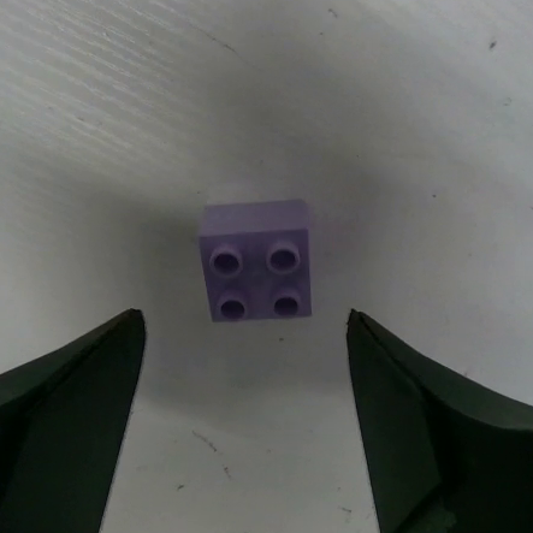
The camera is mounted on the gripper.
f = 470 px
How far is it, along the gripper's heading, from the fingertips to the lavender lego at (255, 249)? 0.3 in
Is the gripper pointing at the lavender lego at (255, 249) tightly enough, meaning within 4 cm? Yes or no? yes
